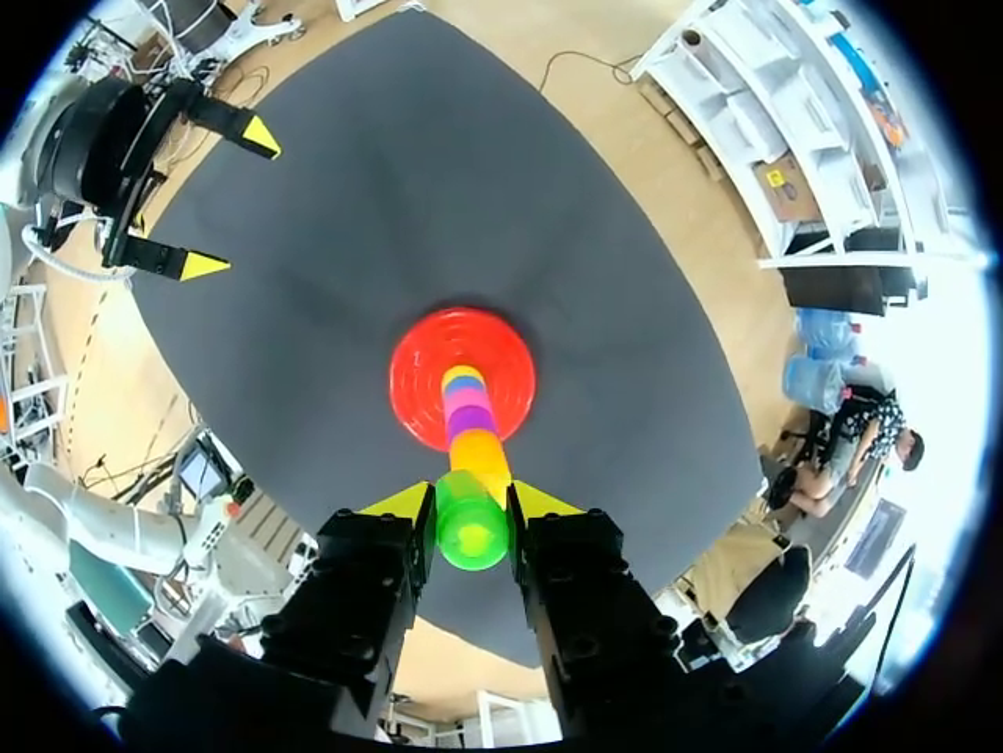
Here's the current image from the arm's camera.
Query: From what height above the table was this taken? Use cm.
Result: The lens's height over the table is 38.6 cm.
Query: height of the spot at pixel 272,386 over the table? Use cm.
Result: Relative to the table, the height of the spot at pixel 272,386 is 0.0 cm.
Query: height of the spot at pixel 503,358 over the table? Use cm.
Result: Relative to the table, the height of the spot at pixel 503,358 is 2.0 cm.
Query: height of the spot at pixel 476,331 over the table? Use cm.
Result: The spot at pixel 476,331 is 2.0 cm above the table.
